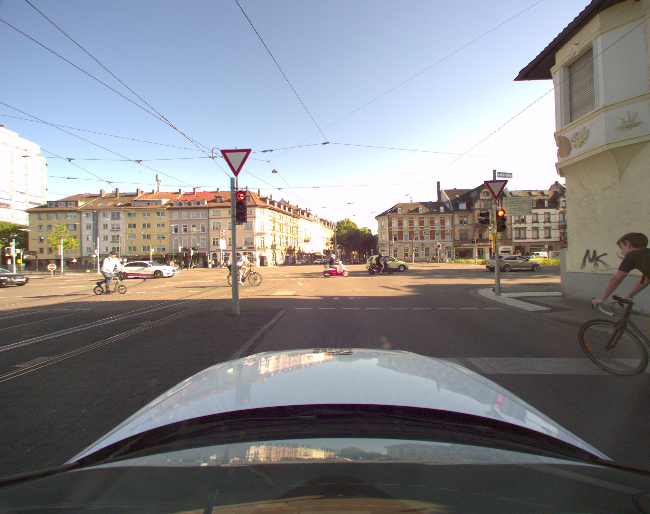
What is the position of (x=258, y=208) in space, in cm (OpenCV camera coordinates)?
(-1707, -1111, 5822)

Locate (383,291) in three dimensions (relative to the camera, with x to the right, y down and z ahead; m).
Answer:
(2.28, 1.49, 10.27)

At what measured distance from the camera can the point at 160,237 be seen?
192 feet

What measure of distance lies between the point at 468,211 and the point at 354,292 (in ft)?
189

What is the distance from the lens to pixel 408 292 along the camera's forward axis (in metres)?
9.92

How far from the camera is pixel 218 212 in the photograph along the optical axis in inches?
2308

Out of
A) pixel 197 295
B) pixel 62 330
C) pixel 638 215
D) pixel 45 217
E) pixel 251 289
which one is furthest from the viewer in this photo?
pixel 45 217

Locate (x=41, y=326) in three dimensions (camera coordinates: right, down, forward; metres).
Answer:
(-6.29, 1.53, 5.32)

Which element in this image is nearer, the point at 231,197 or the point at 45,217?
the point at 231,197

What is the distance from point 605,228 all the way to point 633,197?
3.08 ft

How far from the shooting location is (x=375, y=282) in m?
13.6

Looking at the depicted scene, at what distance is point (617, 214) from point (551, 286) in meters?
5.09

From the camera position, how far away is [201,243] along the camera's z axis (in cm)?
5866

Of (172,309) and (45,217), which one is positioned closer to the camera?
(172,309)

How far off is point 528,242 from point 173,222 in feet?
276

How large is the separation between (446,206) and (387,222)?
51.3ft

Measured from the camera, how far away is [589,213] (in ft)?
22.6

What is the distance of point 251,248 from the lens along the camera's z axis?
191 ft

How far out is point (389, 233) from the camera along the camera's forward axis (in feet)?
189

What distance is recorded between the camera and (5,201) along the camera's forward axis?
7311cm

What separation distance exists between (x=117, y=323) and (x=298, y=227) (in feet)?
234

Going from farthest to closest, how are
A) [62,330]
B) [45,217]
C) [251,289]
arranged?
[45,217]
[251,289]
[62,330]
